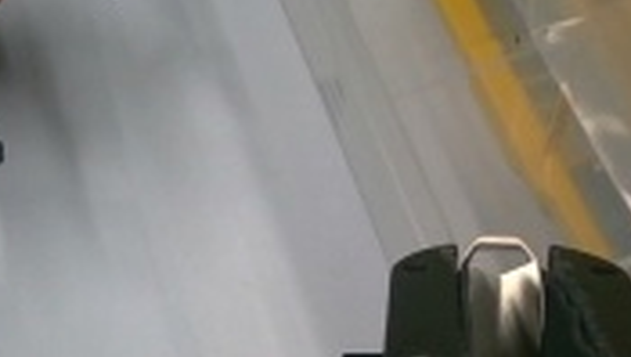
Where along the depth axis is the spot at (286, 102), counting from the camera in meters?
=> Around 0.406 meters
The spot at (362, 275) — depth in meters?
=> Around 0.354 meters
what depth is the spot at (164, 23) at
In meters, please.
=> Around 0.441 meters
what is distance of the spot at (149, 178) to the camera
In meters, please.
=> Around 0.393 meters
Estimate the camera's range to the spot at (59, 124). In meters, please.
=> Around 0.415 meters
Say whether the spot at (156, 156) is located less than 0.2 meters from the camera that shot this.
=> Nope
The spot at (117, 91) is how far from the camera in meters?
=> Around 0.421 meters
